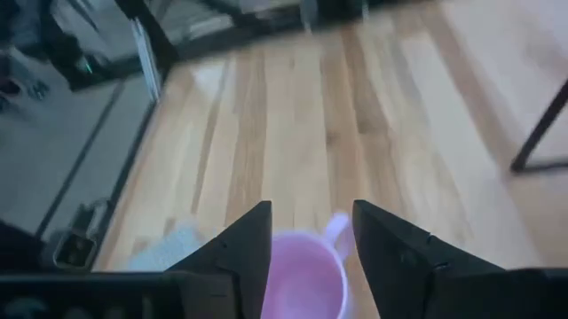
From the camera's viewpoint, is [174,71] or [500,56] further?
[174,71]

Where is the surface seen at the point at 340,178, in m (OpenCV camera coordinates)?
(0.067, 0.021, 0.348)

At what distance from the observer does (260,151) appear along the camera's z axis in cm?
41.1

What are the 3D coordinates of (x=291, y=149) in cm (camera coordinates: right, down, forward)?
(0.9, -1.6, 39.7)

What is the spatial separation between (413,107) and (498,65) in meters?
0.13

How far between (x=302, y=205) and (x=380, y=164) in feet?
0.34

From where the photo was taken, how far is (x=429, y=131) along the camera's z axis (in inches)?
13.76

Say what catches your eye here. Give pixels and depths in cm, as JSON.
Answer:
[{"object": "pink mug", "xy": [305, 275], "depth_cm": 27.0}]

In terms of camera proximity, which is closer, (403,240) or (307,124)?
(403,240)

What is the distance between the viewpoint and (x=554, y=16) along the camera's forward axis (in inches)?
15.62

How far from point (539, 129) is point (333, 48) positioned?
0.34 meters

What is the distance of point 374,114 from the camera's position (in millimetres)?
390

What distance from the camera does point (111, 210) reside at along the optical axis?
426mm

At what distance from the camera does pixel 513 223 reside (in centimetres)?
26.6

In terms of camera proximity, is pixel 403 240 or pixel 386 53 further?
pixel 386 53

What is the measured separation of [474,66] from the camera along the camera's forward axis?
389 mm

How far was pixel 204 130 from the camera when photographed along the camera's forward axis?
0.47 meters

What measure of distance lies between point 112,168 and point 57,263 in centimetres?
18.9
